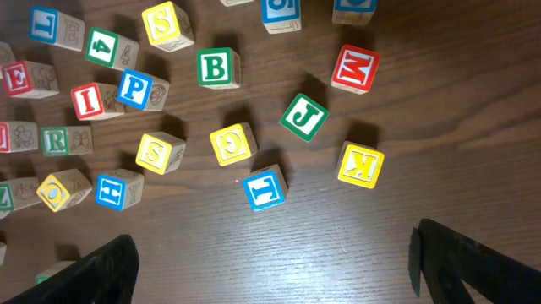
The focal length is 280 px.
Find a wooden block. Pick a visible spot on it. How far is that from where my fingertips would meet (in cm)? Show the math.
Where the fingertips would meet: at (267, 251), depth ≈ 9.5 cm
Wooden block: at (162, 148), depth ≈ 24.7 cm
Forward = object depth - fingertip depth = 24.7 - 9.5 = 15.2 cm
Right of the fingertips ≈ -9.4 cm
Down from the fingertips ≈ -3.7 cm
Straight-line distance = √(forward² + right² + down²) = √(15.2² + (-9.4)² + (-3.7)²) = 18.3 cm
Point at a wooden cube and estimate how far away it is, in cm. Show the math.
Position in the image: (64, 189)
Edge pixels: (49, 174), (78, 203)
Span in the image = √((78 - 49)² + (203 - 174)²) = 41 px
Actual span ≈ 4.1 cm
Distance = focal length · actual span / span in the image = 280 · 4.1 / 41 = 28.0 cm
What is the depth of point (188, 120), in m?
0.27
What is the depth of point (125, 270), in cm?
8.8
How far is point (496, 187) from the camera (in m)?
0.23
